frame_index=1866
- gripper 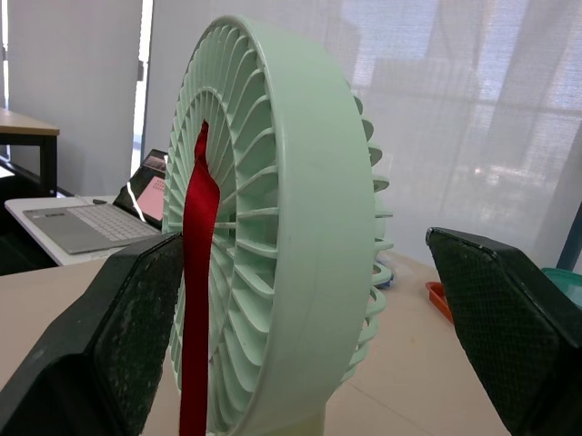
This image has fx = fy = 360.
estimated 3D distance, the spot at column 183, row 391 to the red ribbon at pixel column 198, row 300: 2.7 centimeters.
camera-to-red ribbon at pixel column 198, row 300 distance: 10.2 centimeters.
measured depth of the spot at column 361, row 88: 80.3 centimeters.
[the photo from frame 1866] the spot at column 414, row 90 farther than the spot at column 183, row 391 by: 63.8 centimeters.
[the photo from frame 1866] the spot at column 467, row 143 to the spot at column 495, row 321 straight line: 71.7 centimeters.
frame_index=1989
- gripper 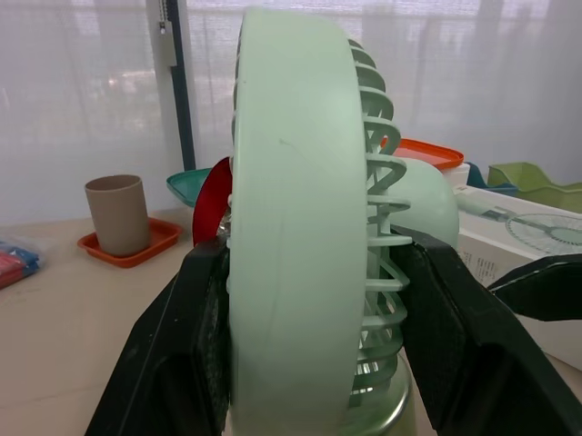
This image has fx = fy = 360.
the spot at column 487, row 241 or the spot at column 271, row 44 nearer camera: The spot at column 271, row 44.
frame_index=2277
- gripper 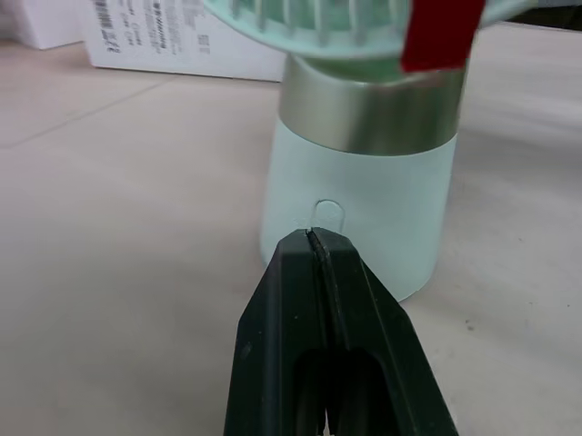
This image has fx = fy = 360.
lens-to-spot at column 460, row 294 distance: 13.9 centimeters.
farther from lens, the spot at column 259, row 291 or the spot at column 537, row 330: The spot at column 537, row 330.
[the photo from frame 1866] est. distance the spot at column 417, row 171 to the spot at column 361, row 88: 22.6 centimeters.
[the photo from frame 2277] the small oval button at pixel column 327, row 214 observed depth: 11.6 centimeters.
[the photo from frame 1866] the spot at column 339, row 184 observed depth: 7.6 centimeters.
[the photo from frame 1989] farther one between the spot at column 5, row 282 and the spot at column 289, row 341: The spot at column 5, row 282.
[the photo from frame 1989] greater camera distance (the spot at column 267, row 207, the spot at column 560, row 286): The spot at column 560, row 286.
